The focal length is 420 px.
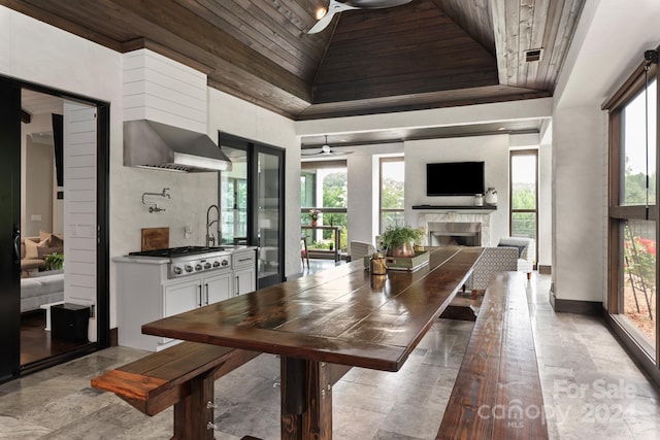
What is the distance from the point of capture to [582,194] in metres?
5.02

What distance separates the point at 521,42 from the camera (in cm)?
398

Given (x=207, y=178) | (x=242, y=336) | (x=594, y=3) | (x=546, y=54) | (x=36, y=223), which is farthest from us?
(x=36, y=223)

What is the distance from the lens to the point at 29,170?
24.9 ft

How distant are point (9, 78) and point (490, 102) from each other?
549 centimetres

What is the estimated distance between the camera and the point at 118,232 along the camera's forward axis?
3.82 meters

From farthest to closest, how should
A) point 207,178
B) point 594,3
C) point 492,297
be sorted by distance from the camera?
point 207,178
point 492,297
point 594,3

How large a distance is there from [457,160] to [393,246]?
6200mm

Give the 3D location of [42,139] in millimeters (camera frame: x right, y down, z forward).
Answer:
(-5302, -1485, 7699)

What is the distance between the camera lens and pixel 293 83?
5.84 m

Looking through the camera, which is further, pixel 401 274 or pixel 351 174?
pixel 351 174

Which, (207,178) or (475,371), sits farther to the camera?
(207,178)

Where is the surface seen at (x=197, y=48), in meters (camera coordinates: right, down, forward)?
(-1.31, -1.69, 4.12)

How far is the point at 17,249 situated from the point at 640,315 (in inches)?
203

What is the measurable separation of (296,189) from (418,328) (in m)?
5.70

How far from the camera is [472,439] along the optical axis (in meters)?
1.44

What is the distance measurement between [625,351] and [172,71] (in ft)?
16.2

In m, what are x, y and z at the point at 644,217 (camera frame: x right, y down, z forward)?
(2.63, -0.02, 3.49)

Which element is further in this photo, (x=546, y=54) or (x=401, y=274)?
(x=546, y=54)

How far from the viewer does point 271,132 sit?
6402 millimetres

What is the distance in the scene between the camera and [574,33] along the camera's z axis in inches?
140

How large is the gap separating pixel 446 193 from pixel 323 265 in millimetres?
3223

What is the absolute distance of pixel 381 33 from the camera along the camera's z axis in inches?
220
